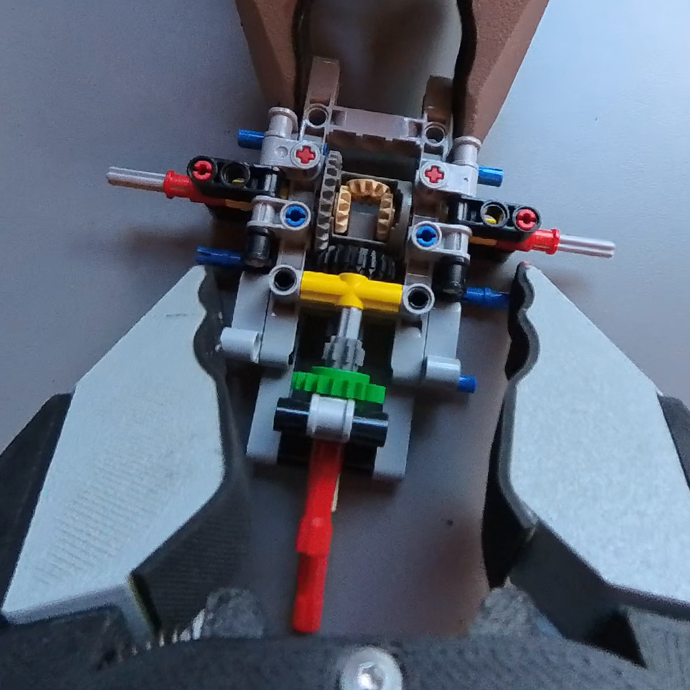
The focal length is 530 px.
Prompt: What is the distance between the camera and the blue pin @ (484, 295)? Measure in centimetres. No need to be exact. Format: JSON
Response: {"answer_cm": 14}

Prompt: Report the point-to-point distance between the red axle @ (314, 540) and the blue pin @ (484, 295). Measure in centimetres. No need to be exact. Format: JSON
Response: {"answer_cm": 8}

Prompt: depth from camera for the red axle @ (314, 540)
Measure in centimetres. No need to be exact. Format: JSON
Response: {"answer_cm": 13}

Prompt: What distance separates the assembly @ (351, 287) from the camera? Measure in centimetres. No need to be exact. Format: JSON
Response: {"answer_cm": 13}

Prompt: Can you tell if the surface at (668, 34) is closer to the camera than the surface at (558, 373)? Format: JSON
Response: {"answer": false}

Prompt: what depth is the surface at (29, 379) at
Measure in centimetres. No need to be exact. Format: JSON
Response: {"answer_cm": 15}

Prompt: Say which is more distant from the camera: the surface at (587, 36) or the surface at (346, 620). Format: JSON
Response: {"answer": "surface at (587, 36)"}

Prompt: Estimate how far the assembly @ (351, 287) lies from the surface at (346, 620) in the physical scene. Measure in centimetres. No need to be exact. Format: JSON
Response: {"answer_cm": 8}

